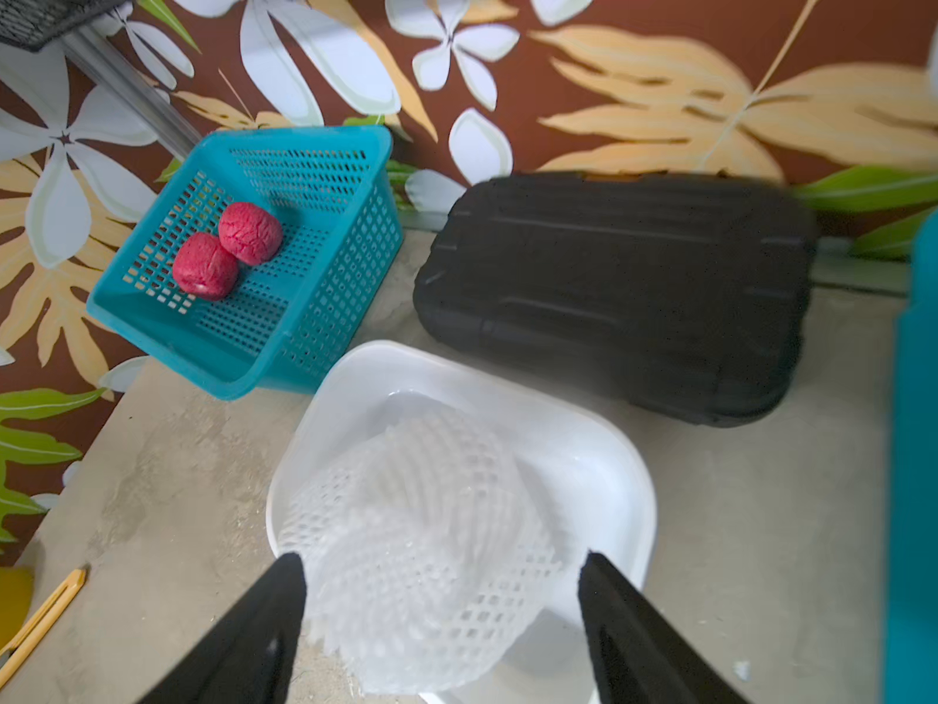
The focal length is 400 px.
Operator: In a right-to-left scan of the image, is the black case at (631, 287) met after or before the midpoint?
(a) after
(b) before
Robot: (b)
Operator: Suppose the photo fades out column by column, beginning on the left. Is the black case at (631, 287) gone before the middle of the picture?
(a) yes
(b) no
Robot: (b)
